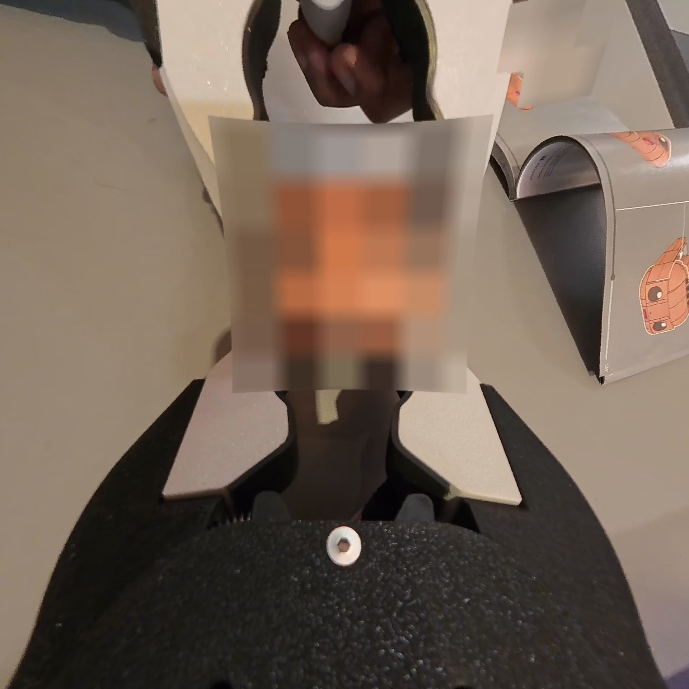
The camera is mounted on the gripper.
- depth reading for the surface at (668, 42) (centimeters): 30.3
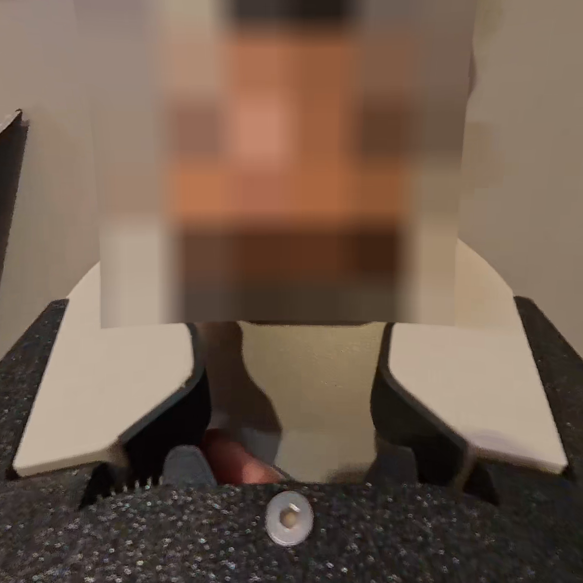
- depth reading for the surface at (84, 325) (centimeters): 8.4
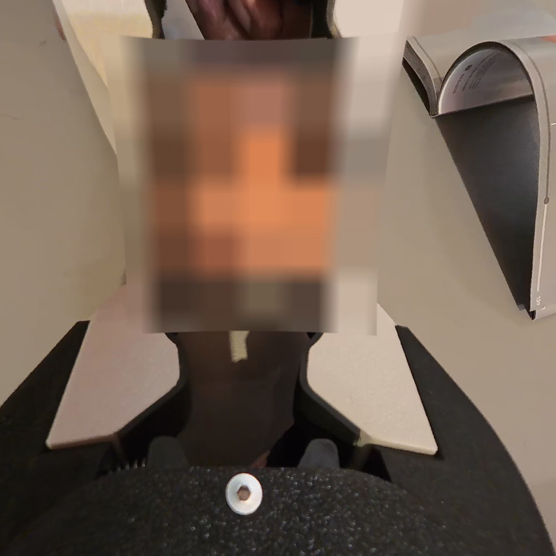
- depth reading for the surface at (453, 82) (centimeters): 19.6
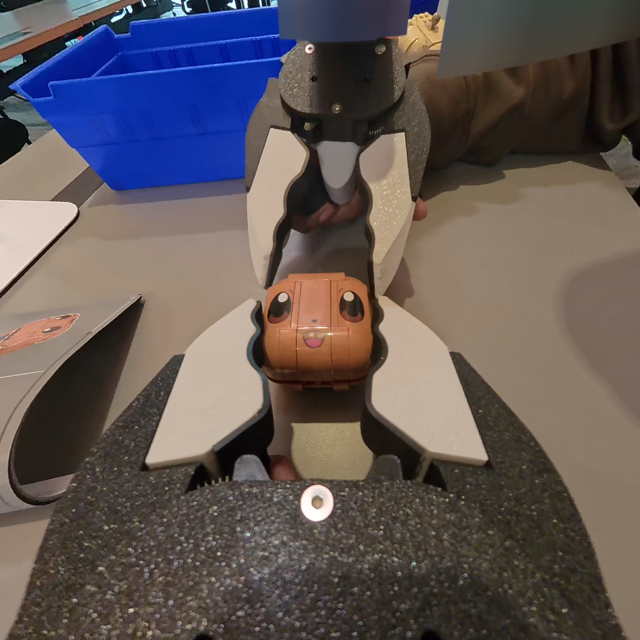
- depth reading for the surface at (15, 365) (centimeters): 15.0
